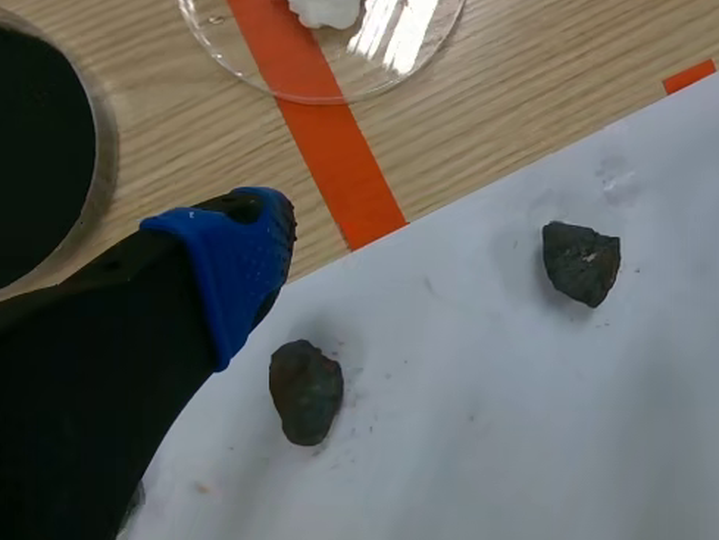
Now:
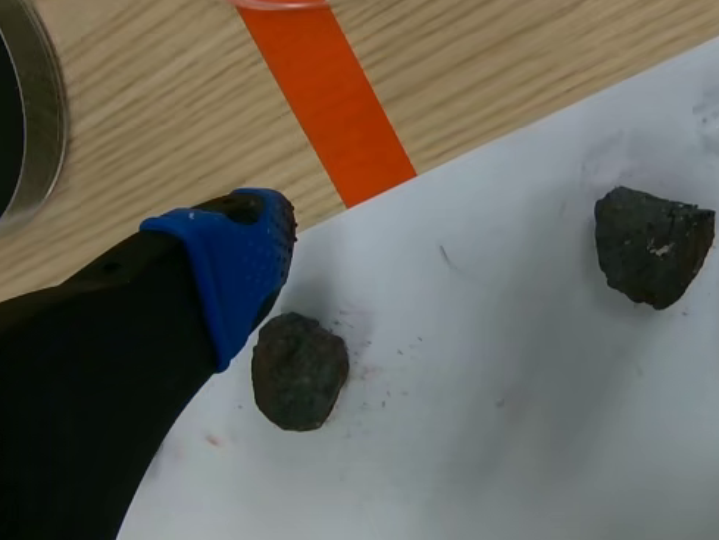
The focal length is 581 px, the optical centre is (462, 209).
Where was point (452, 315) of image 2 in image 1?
[432, 338]
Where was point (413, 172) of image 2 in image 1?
[405, 221]
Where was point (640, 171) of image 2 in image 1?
[566, 216]
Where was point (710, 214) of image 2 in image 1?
[616, 239]
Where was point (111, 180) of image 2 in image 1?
hidden
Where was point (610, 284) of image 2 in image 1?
[557, 287]
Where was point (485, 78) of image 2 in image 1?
[458, 154]
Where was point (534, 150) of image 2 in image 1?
[493, 203]
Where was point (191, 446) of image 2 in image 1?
[177, 498]
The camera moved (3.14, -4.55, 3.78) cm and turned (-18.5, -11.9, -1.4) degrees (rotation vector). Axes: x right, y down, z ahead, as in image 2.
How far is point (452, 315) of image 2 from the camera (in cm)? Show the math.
Same point in image 1: (432, 338)
Lens distortion: small
With the camera's turn undone = (432, 338) rotated by (18.5, 11.9, 1.4) degrees = (553, 149)
Parallax in y = 149 − 315 = -166 px
Pixels from centre = 149 − 209 = -60 px
Depth = (focal length × move down − pixels from centre × move ahead) / parallax = (581 × (-4.55) − (-60) × 3.78) / (-166) = (-2643.55 − (-226.8)) / (-166) = -2416.75 / (-166) = 14.6 cm
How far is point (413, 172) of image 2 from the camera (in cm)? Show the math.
Same point in image 1: (405, 221)
Lens distortion: small
With the camera's turn undone = (405, 221) rotated by (18.5, 11.9, 1.4) degrees = (529, 27)
Parallax in y = 27 − 172 = -145 px
Pixels from centre = 27 − 209 = -182 px
Depth = (focal length × move down − pixels from centre × move ahead) / parallax = (581 × (-4.55) − (-182) × 3.78) / (-145) = (-2643.55 − (-687.96)) / (-145) = -1955.59 / (-145) = 13.5 cm
